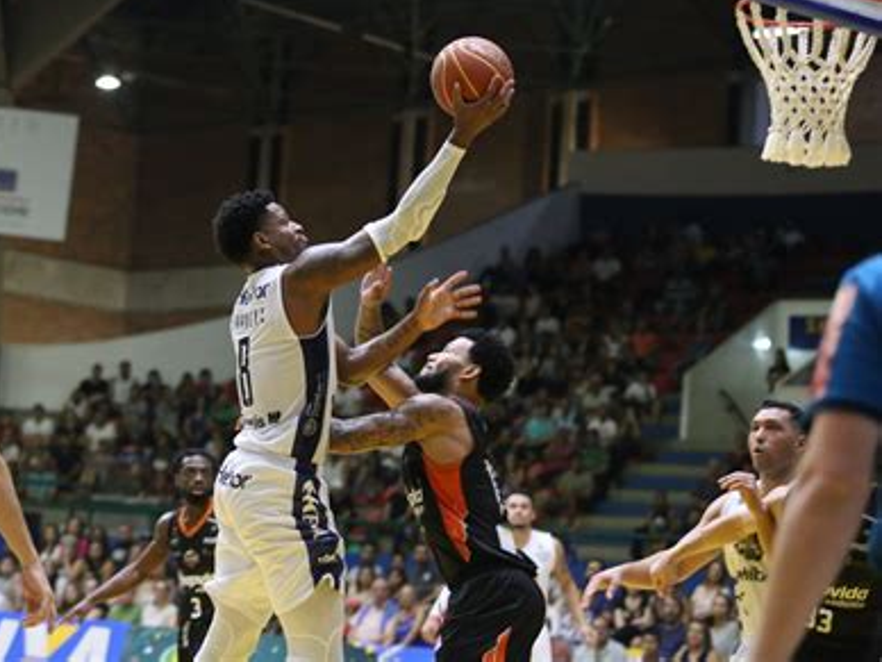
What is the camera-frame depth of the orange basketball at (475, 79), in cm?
641.0
